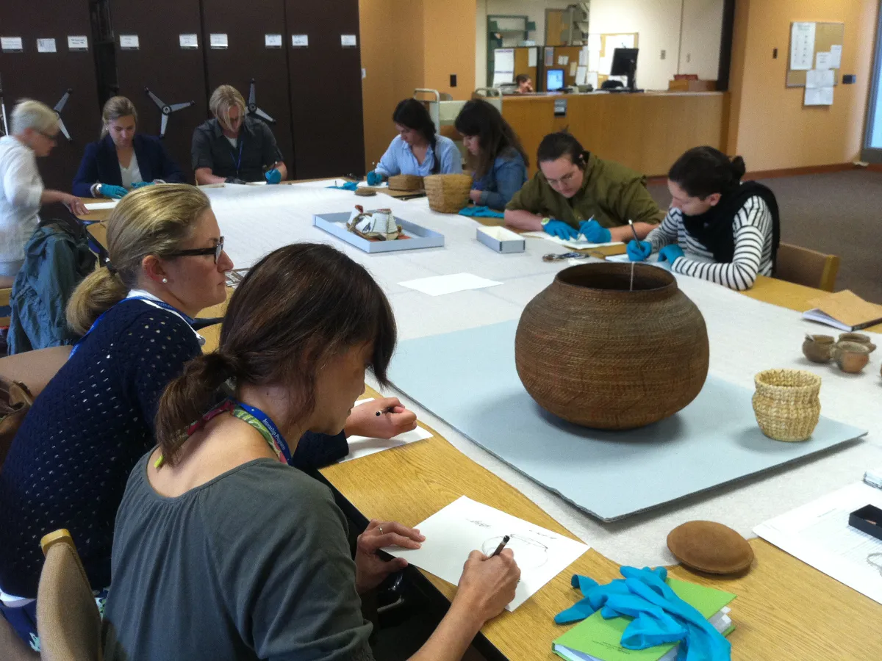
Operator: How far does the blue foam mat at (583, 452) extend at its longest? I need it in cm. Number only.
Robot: 81
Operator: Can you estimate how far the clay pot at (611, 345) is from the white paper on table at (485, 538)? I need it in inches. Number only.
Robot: 15
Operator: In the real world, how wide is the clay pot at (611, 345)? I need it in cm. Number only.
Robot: 32
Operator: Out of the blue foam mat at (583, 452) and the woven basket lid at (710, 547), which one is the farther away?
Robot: blue foam mat
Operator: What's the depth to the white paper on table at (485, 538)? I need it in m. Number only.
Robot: 1.78
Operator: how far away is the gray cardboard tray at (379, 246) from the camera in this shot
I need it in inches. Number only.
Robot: 138
